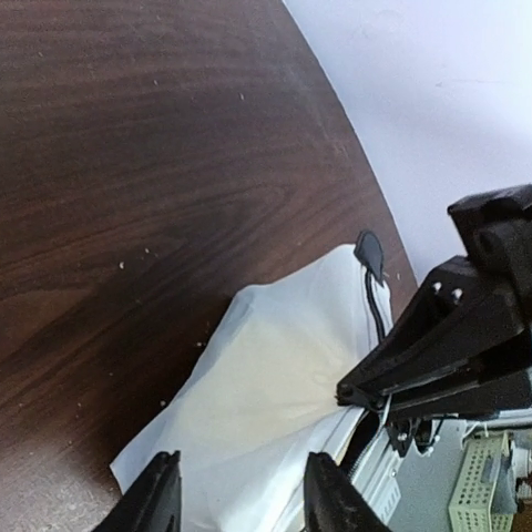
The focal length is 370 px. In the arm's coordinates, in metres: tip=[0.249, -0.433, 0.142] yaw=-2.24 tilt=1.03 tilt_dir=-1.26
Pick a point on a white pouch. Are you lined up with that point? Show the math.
White pouch: pixel (255, 407)
Going straight down, the gripper lands at: (82, 432)
Gap right in the picture ≈ 0.044 m
Gap up in the picture ≈ 0.019 m
Picture right, in the arm's axes = (cos(yaw), sin(yaw)) = (cos(-2.24), sin(-2.24)) = (-0.620, -0.784)
Picture up, in the arm's axes = (-sin(yaw), cos(yaw)) = (0.784, -0.620)
Move = gap right * picture right + gap up * picture up = 0.044 * (-0.620, -0.784) + 0.019 * (0.784, -0.620) = (-0.012, -0.046) m
New position = tip + move = (0.249, -0.433) + (-0.012, -0.046) = (0.237, -0.479) m
Length of the move = sqrt((-0.012)^2 + (-0.046)^2) = 0.048 m
Lined up (within 0.02 m)? 0.048 >= 0.02, so no
